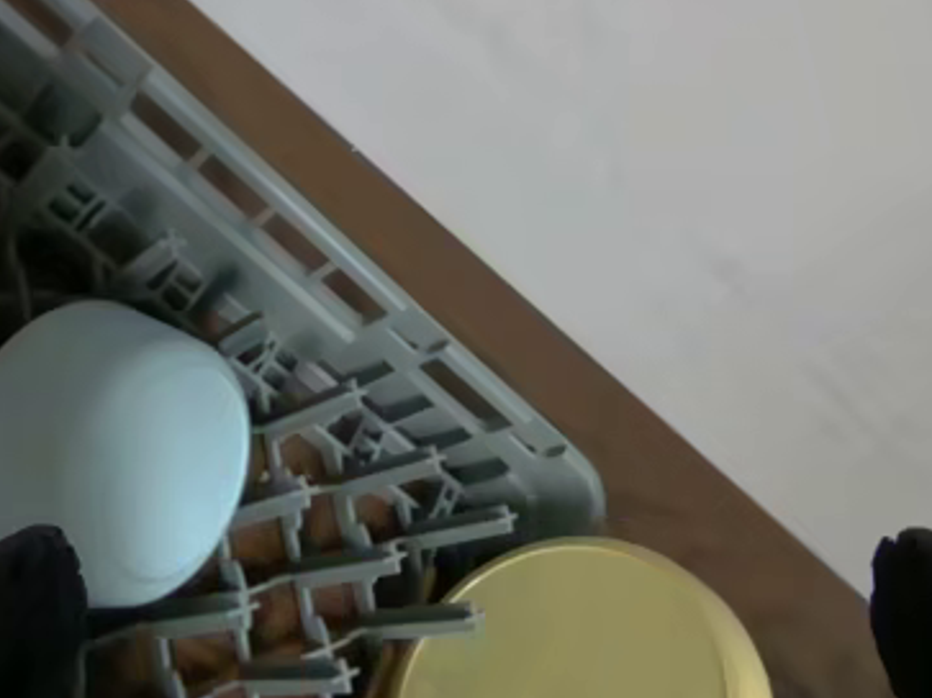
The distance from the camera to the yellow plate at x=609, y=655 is 38.1 centimeters.
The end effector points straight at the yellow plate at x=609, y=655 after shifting 6.4 centimeters right and 24.9 centimeters down.
